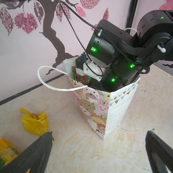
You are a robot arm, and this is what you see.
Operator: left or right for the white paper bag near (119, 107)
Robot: right
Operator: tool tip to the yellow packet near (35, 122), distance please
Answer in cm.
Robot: 38.6 cm
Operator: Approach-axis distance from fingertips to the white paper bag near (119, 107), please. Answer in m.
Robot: 0.159 m
